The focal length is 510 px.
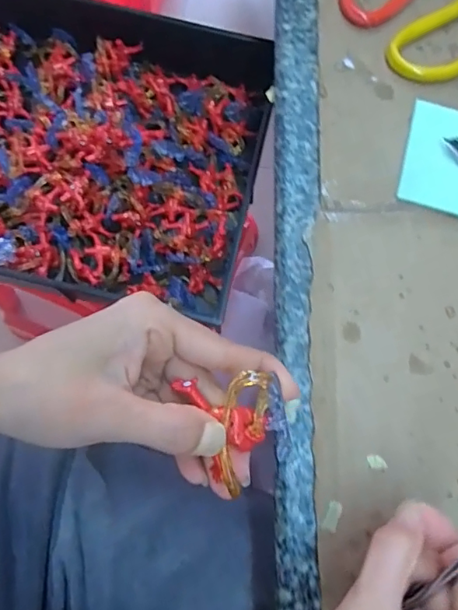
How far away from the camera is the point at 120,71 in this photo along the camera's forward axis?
23.38 inches

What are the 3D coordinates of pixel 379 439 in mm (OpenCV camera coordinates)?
(88, 78, 292)

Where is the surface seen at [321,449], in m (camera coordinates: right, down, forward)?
(0.054, 0.083, 0.294)

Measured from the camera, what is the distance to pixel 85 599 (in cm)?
37.2

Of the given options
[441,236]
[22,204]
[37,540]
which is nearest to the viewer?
[441,236]

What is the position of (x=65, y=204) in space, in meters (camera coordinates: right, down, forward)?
(-0.166, -0.105, 0.543)

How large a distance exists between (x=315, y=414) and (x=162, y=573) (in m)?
0.18

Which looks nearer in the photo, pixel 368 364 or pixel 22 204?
pixel 368 364

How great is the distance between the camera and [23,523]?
38.3cm

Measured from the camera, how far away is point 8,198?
0.55 meters

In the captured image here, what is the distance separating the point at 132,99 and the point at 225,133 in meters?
0.11

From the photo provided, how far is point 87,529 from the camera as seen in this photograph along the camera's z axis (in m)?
0.38

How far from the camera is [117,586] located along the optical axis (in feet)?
1.23

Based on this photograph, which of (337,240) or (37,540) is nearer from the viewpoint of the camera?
(337,240)

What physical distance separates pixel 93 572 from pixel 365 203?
314 millimetres

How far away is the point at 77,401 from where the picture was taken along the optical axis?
0.21 meters

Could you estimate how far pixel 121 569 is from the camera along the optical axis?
1.233 ft

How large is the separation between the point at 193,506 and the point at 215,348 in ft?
0.64

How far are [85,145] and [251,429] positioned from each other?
1.372 ft

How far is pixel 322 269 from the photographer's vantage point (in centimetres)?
31.4

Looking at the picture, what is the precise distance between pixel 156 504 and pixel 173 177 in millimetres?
333

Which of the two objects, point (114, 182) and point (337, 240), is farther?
point (114, 182)

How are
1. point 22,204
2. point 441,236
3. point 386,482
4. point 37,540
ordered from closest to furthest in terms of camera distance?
point 386,482 < point 441,236 < point 37,540 < point 22,204
